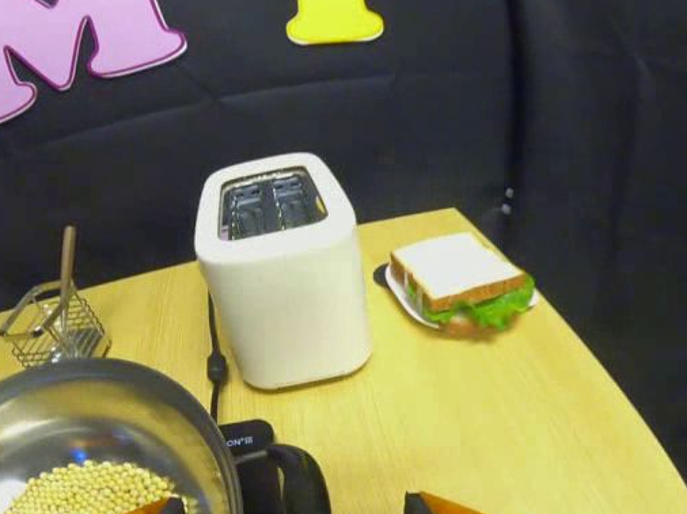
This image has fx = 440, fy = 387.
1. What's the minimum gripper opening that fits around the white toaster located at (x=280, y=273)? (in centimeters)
11.2
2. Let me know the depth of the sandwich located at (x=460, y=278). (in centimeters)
37.4
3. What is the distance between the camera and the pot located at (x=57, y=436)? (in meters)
0.266
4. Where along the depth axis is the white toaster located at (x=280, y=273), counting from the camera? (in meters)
0.298
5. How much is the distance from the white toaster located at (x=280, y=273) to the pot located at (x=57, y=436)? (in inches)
8.1
